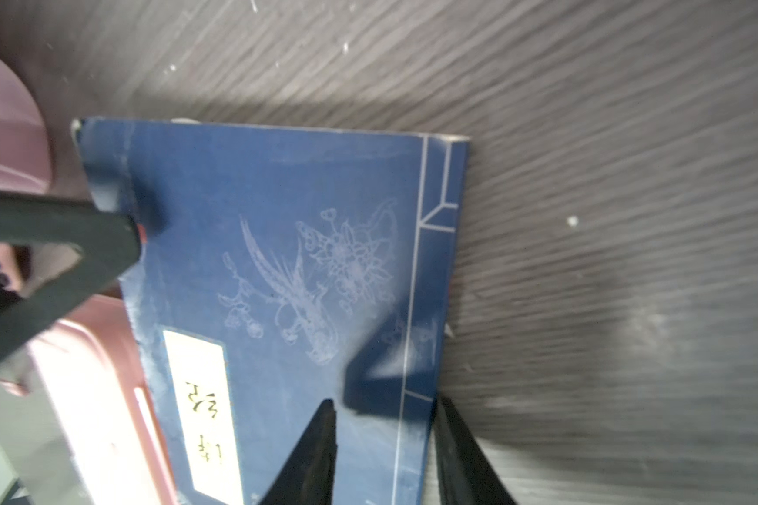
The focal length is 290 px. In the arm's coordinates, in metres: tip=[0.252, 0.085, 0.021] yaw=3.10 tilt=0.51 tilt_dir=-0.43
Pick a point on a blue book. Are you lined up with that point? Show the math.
Blue book: at (284, 286)
Going straight down, the gripper lands at: (384, 412)
Gap right in the image ≈ -0.031 m
Gap up in the image ≈ 0.038 m
Image right, in the arm's axes = (cos(yaw), sin(yaw)) = (cos(3.10), sin(3.10)) = (-0.999, 0.042)
Image up, in the arm's axes = (-sin(yaw), cos(yaw)) = (-0.042, -0.999)
Move = gap right × image right + gap up × image up = -0.031 × (-0.999, 0.042) + 0.038 × (-0.042, -0.999) = (0.029, -0.039) m
Goal = tip + move = (0.252, 0.085) + (0.029, -0.039) = (0.281, 0.046) m
Distance to move = √(0.029² + (-0.039)²) = 0.049 m
Lined up (within 0.02 m)? 0.049 ≥ 0.02, so no
